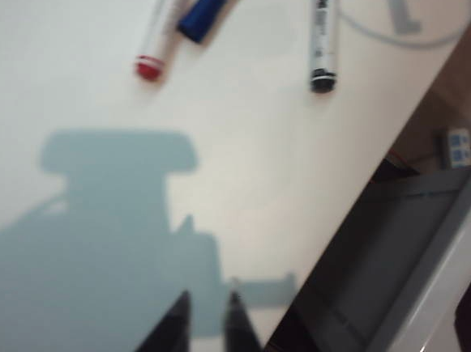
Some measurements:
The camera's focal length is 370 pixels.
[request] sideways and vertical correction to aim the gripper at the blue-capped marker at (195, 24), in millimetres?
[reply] 22 millimetres left / 43 millimetres up
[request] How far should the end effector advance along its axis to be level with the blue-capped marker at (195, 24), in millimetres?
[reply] 167 millimetres
